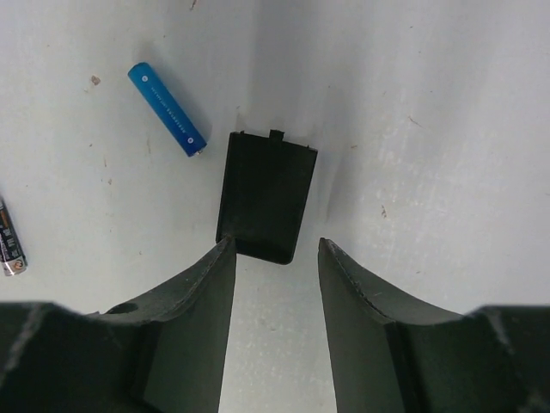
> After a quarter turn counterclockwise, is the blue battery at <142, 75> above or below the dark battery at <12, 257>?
above
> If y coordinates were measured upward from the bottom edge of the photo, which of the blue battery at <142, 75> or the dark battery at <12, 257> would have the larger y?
the blue battery
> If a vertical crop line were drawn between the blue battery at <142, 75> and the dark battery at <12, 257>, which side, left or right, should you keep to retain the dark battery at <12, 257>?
left
